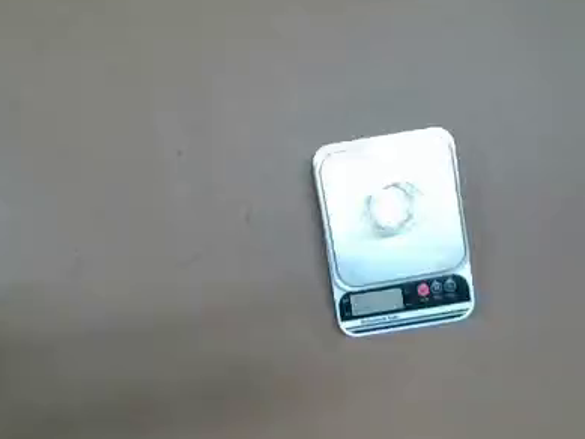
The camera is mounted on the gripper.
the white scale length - 20.2 cm.
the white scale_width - 14.2 cm.
